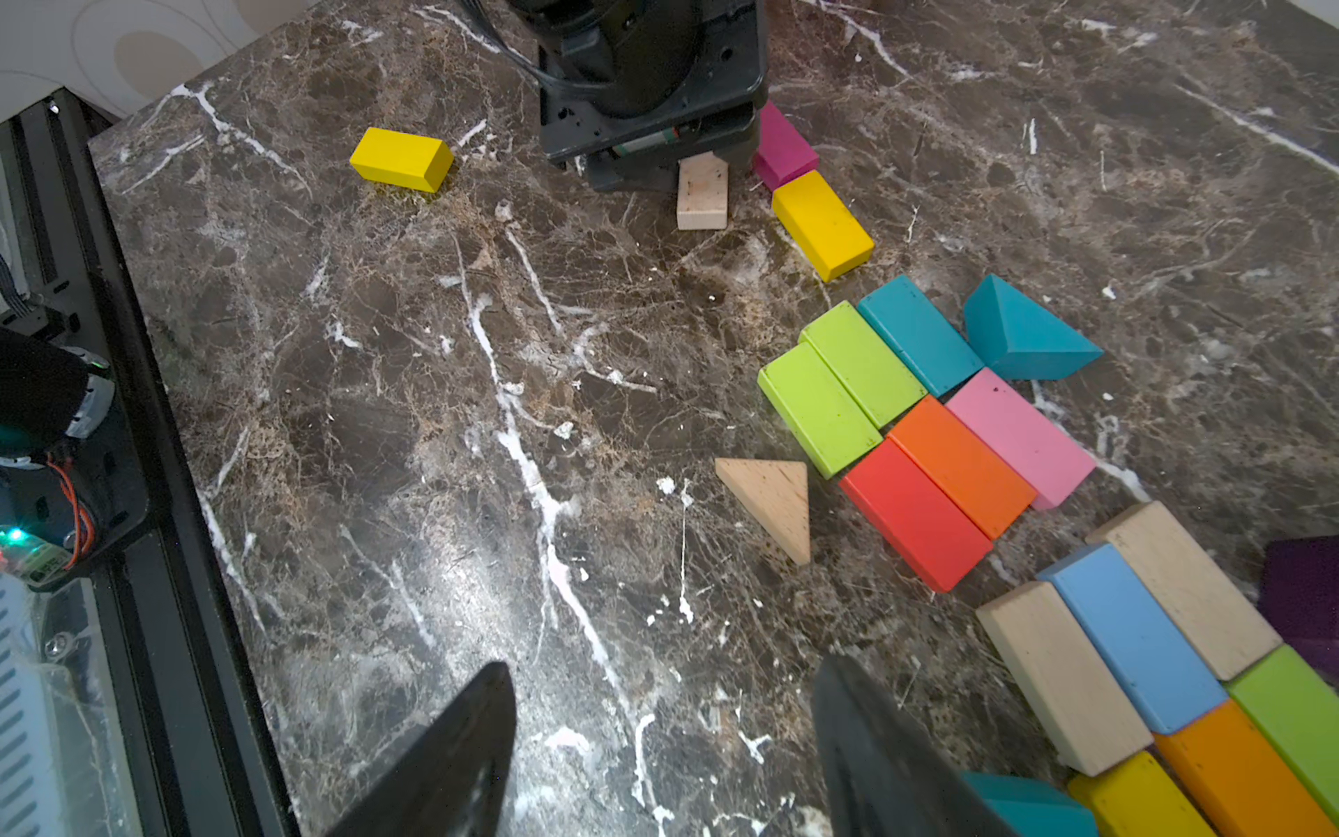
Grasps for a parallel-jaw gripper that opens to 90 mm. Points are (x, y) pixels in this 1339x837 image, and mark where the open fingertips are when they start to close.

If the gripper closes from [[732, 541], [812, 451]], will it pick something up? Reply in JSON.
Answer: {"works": true}

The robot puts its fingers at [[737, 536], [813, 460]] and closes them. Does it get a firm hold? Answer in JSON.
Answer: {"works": true}

